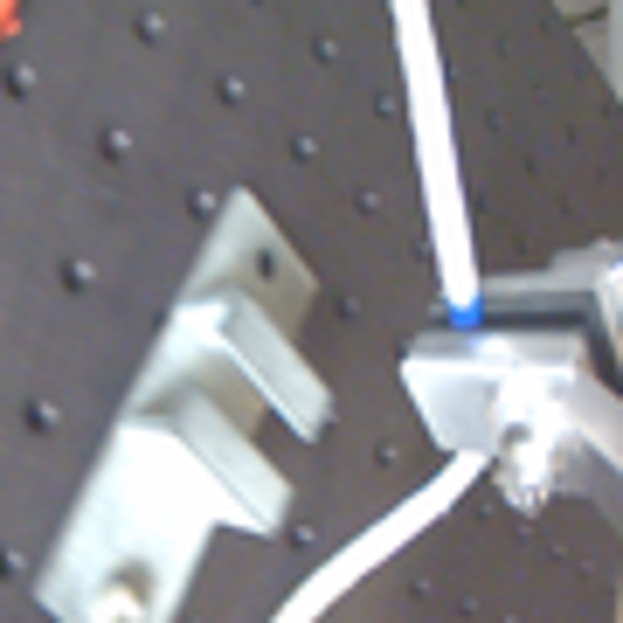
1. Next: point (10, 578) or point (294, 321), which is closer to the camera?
point (10, 578)
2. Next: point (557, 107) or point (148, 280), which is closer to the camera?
point (148, 280)
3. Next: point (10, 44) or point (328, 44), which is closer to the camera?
point (10, 44)
